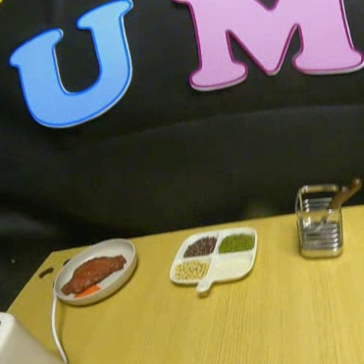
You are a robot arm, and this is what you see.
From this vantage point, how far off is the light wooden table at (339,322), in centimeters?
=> 33.2 centimeters.
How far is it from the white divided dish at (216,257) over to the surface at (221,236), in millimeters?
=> 76 millimeters.
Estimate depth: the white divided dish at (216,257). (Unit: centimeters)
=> 55.5 centimeters.
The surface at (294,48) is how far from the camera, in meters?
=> 0.591 meters.
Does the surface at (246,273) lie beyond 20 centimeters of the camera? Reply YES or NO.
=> YES.
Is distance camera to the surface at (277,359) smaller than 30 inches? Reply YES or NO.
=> YES.
